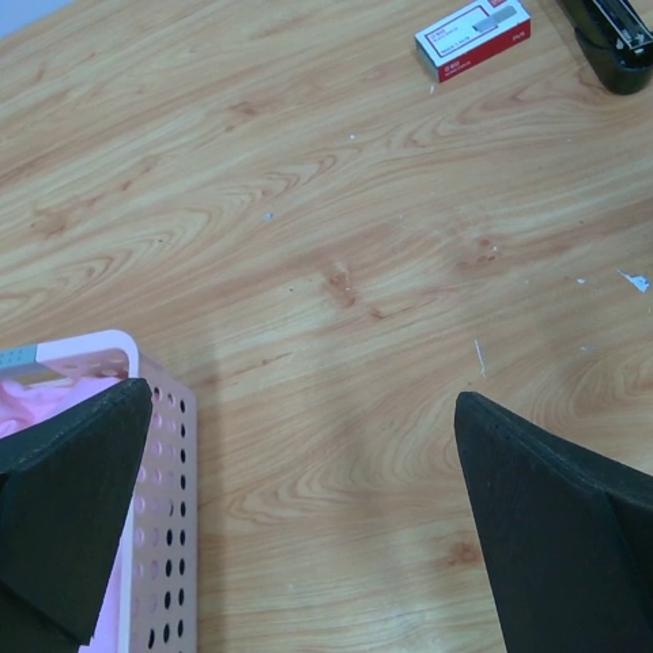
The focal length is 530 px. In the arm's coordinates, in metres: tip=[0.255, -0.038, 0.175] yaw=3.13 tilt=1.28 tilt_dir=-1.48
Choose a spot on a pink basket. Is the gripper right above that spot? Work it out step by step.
Pink basket: pixel (155, 563)
Going straight down, the gripper lands at: (394, 475)
Error right in the picture ~ -0.110 m
Error up in the picture ~ -0.048 m
Picture right, in the arm's axes = (cos(yaw), sin(yaw)) = (cos(3.13), sin(3.13)) = (-1.000, 0.012)
Picture up, in the arm's axes = (-sin(yaw), cos(yaw)) = (-0.012, -1.000)
Move = error right * picture right + error up * picture up = -0.110 * (-1.000, 0.012) + (-0.048) * (-0.012, -1.000) = (0.111, 0.047) m
Goal = tip + move = (0.255, -0.038) + (0.111, 0.047) = (0.366, 0.009) m
Length of the move = sqrt(0.111**2 + 0.047**2) = 0.121 m
Lined up (within 0.02 m)? 0.121 >= 0.02, so no
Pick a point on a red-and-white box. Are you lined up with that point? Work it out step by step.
Red-and-white box: pixel (486, 27)
Going straight down, the gripper lands at: (394, 475)
Error right in the picture ~ 0.080 m
Error up in the picture ~ 0.292 m
Picture right, in the arm's axes = (cos(yaw), sin(yaw)) = (cos(3.13), sin(3.13)) = (-1.000, 0.012)
Picture up, in the arm's axes = (-sin(yaw), cos(yaw)) = (-0.012, -1.000)
Move = error right * picture right + error up * picture up = 0.080 * (-1.000, 0.012) + 0.292 * (-0.012, -1.000) = (-0.084, -0.291) m
Goal = tip + move = (0.255, -0.038) + (-0.084, -0.291) = (0.171, -0.329) m
Length of the move = sqrt((-0.084)**2 + (-0.291)**2) = 0.303 m
Lined up (within 0.02 m)? 0.303 >= 0.02, so no
